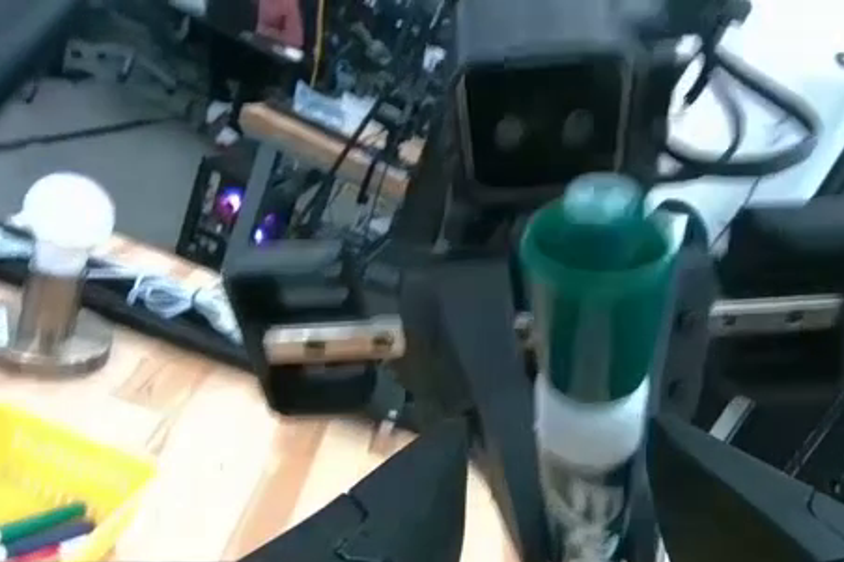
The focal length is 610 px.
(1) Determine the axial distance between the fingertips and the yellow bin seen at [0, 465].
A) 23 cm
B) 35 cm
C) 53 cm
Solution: A
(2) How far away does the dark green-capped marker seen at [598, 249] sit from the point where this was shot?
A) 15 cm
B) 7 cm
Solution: B
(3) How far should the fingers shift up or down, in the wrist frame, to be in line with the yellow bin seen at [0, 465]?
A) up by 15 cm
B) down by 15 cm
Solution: B
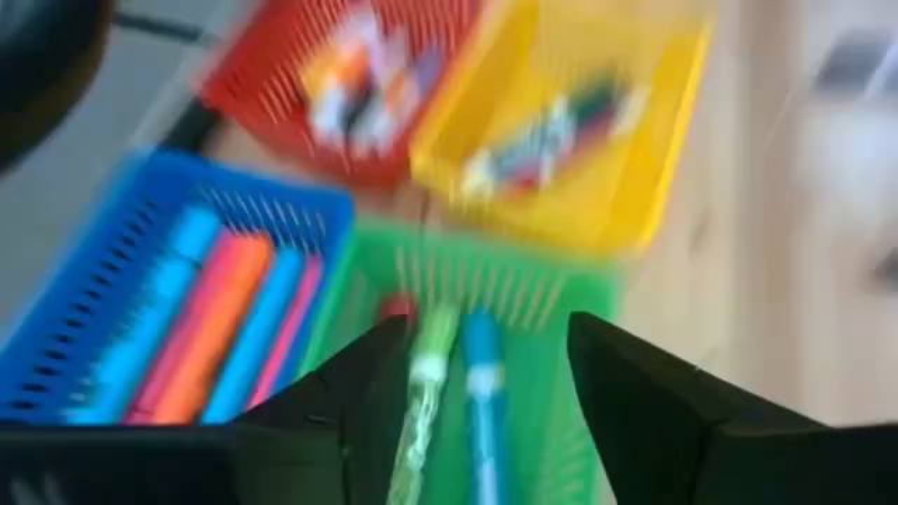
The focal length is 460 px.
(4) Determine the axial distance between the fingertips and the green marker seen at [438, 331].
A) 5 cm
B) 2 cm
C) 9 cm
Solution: C
